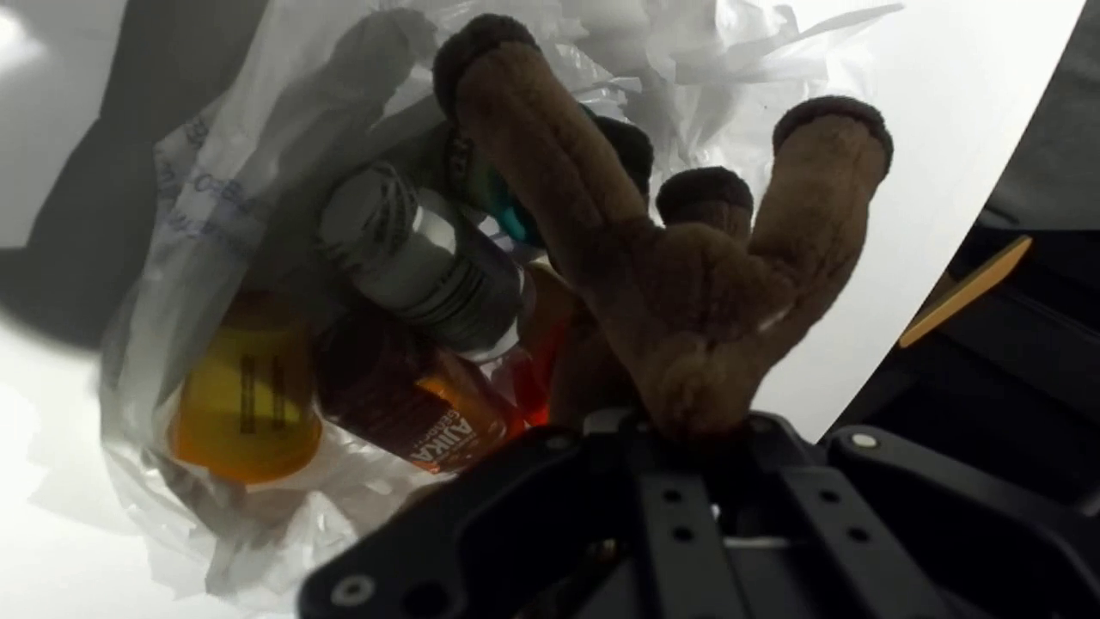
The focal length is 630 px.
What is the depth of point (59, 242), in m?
0.199
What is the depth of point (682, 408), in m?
0.121
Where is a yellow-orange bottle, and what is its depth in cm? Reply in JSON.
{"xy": [246, 424], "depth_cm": 21.6}
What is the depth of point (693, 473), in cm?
10.3
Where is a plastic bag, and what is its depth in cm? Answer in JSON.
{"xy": [326, 101], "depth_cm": 18.0}
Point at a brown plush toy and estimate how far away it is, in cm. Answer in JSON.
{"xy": [705, 291], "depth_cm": 12.4}
